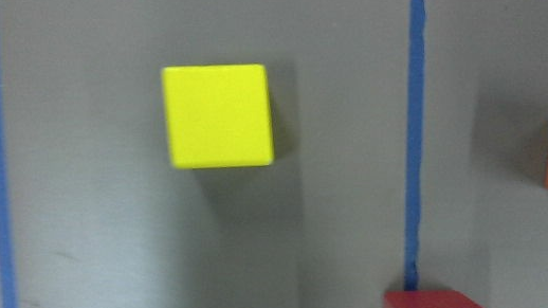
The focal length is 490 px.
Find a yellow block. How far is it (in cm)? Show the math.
Pixel: (219, 125)
Opposite edges: (166, 118), (268, 113)
Size in the image = √((268 - 166)² + (118 - 113)²) = 102 px
Actual size ≈ 4.9 cm
Distance from the camera = focal length · actual size / size in the image = 490 · 4.9 / 102 = 23.5 cm
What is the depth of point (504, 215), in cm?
30.3
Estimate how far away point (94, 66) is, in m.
0.277
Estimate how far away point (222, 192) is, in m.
0.289
